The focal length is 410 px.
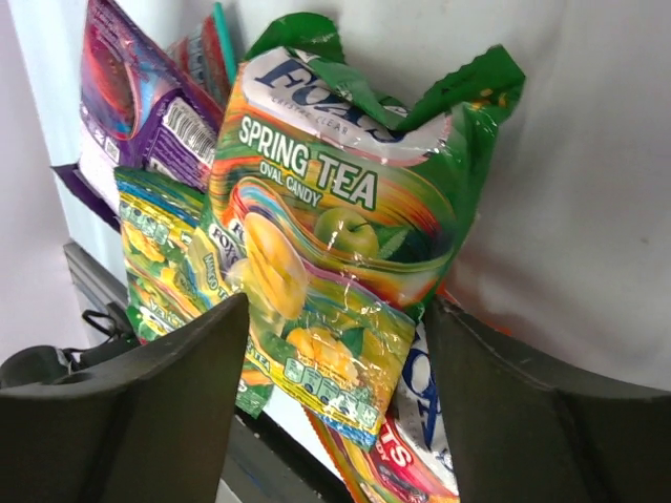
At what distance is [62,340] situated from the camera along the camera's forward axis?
75.0 cm

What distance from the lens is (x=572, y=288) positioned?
0.448 feet

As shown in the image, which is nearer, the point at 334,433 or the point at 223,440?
the point at 223,440

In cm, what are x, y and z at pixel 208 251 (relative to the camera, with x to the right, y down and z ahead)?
(-6.2, 0.0, 20.0)

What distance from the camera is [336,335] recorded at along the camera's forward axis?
0.492 ft

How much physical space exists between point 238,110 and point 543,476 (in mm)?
156

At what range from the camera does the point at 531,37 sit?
124 millimetres

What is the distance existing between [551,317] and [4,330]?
0.829m

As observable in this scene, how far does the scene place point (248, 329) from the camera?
0.478ft

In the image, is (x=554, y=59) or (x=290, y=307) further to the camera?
(x=290, y=307)

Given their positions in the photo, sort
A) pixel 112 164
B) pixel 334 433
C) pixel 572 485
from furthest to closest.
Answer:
pixel 112 164, pixel 334 433, pixel 572 485

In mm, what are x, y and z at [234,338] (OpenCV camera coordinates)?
(-31, 27, 126)

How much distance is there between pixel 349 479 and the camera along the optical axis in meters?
0.229

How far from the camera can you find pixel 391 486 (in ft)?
0.555

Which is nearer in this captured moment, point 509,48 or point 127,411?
point 127,411

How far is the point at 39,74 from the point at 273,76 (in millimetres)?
519

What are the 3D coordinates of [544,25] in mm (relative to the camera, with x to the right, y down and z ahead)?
(62, -67, 121)

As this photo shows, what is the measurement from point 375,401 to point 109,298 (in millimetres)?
533

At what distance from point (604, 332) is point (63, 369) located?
0.488m

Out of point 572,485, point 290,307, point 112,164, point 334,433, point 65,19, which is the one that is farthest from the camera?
point 65,19

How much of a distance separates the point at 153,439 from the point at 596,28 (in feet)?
0.485

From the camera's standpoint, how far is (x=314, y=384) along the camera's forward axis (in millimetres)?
163

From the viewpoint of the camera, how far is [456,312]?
0.117 metres
